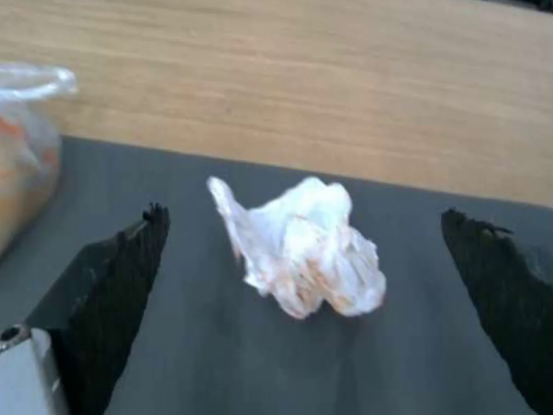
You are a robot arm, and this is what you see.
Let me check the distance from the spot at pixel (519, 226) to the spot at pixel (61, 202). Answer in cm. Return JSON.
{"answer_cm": 28.6}
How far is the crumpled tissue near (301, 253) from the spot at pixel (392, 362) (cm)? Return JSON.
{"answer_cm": 6.3}
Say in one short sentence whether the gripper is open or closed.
The gripper is open.
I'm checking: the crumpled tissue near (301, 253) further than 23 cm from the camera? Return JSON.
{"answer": false}
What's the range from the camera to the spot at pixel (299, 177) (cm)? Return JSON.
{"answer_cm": 21.5}
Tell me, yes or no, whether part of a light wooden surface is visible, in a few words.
Yes, it is visible.
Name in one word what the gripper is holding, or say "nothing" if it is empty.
Nothing
